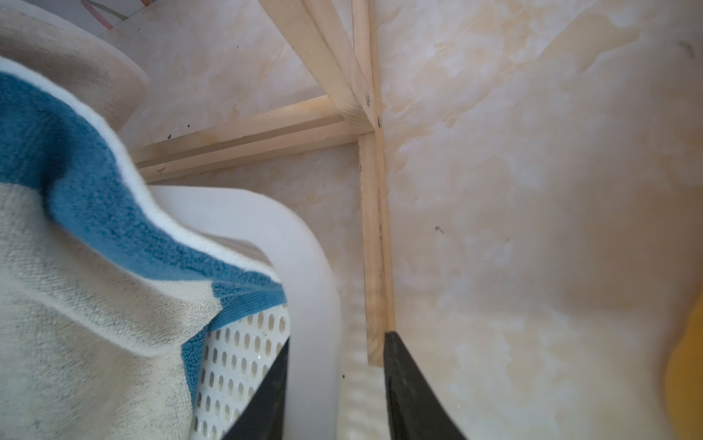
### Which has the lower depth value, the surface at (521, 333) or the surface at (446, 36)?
Should be the surface at (521, 333).

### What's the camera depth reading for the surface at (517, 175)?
Roughly 138 mm.

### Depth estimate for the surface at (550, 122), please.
136 mm or so.

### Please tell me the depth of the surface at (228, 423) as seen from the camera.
Its depth is about 179 mm.

